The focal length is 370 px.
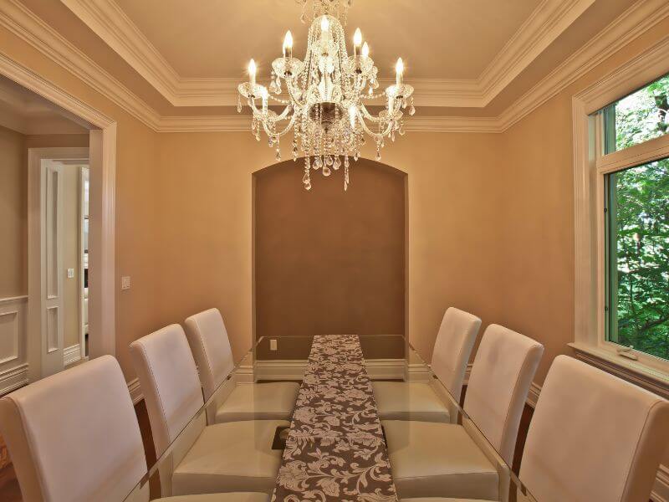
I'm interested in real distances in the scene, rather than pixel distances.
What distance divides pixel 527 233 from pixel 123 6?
331 centimetres

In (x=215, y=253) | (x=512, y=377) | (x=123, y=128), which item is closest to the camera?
(x=512, y=377)

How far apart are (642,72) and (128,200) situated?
11.7ft

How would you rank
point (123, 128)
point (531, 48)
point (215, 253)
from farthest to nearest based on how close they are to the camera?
point (215, 253) → point (123, 128) → point (531, 48)

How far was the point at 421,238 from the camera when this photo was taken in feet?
11.7

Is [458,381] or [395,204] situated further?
[395,204]

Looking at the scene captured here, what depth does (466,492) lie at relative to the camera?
1.24 m

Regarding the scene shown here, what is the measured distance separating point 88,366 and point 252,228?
2.46 meters

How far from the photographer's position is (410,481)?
1.24 metres

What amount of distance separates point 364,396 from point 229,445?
0.57 meters

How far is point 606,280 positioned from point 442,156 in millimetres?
1751

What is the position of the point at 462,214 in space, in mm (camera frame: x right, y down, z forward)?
(1235, -350, 3568)

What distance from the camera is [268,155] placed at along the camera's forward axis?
3.55 metres

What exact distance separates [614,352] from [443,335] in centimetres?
107

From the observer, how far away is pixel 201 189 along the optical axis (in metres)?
3.54

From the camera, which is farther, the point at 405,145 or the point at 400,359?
the point at 405,145

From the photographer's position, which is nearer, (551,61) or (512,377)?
(512,377)

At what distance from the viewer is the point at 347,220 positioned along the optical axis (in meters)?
3.96

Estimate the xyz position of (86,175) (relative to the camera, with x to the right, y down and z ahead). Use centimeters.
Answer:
(-291, -89, 435)

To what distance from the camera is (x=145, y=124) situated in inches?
129

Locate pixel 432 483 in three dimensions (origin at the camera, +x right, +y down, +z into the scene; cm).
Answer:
(33, 79, 125)

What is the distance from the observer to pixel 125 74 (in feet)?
8.79

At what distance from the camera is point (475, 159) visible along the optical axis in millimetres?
3574
